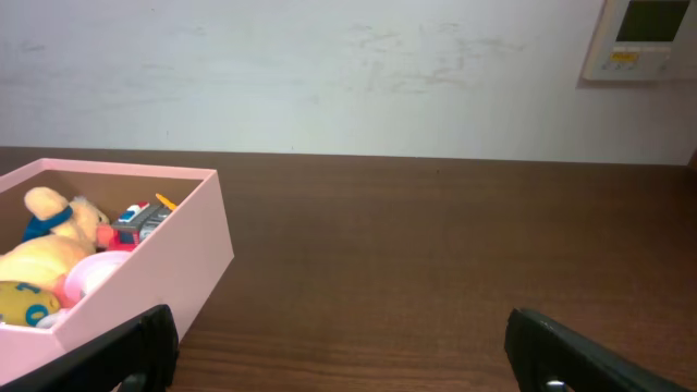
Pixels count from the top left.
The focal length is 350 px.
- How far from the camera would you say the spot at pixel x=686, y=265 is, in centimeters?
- 37.5 cm
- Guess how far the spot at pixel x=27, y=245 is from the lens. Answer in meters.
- 0.289 m
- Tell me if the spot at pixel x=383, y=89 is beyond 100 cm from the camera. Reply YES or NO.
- NO
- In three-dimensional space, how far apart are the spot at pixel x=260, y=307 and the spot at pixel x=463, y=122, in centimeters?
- 43.9 cm
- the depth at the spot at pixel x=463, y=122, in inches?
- 23.0 in
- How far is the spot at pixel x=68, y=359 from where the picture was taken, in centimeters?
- 6.3 cm
